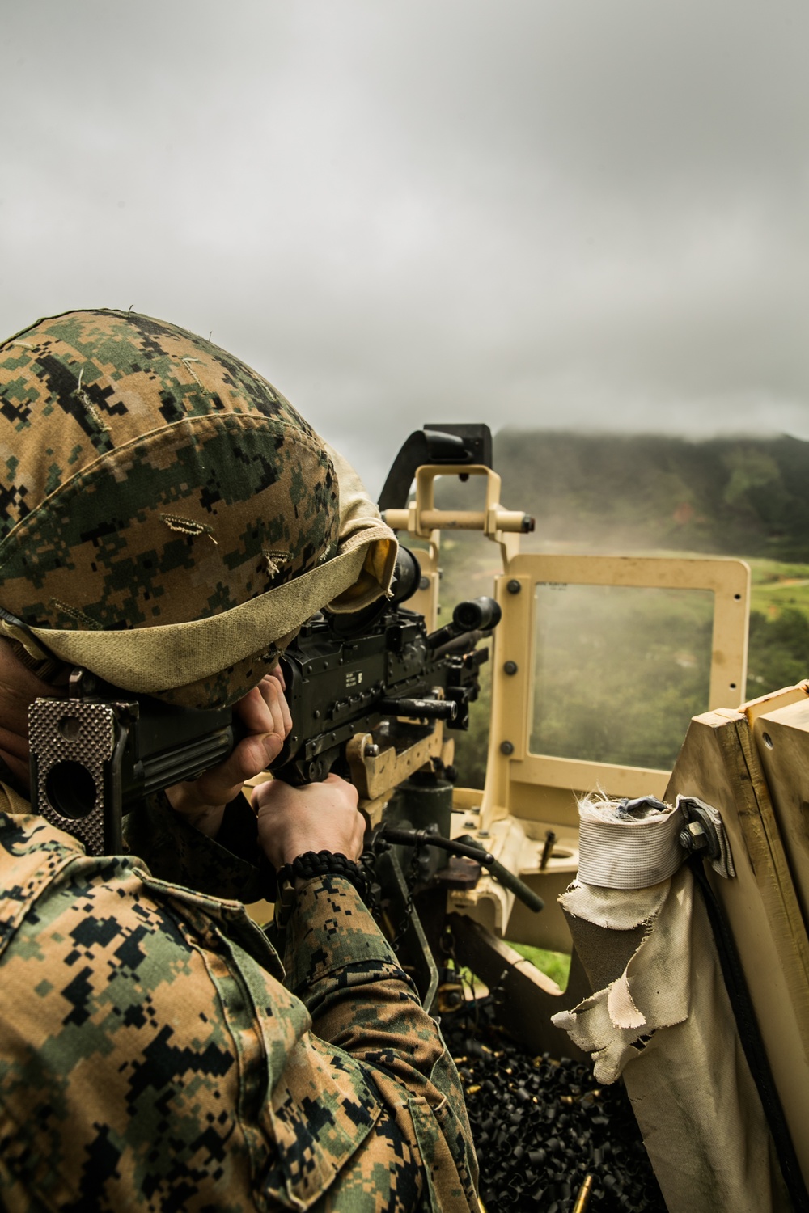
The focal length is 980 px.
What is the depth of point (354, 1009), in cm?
72.3
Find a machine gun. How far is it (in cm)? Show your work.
Position in the image: (332, 701)
Edges: (33, 781), (484, 657)
Size in pixels = √((484 - 33)² + (781 - 657)²) = 468 px
Actual size ≈ 55.8 cm
Depth = focal length × actual size / size in pixels = 980 × 55.8 / 468 = 116.8 cm
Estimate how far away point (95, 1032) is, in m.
0.531
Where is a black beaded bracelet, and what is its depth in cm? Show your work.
Position in the image: (323, 868)
Edges: (279, 868), (363, 872)
Size in pixels = √((363 - 279)² + (872 - 868)²) = 84 px
Actual size ≈ 7.3 cm
Depth = focal length × actual size / size in pixels = 980 × 7.3 / 84 = 85.2 cm
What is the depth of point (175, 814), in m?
0.968
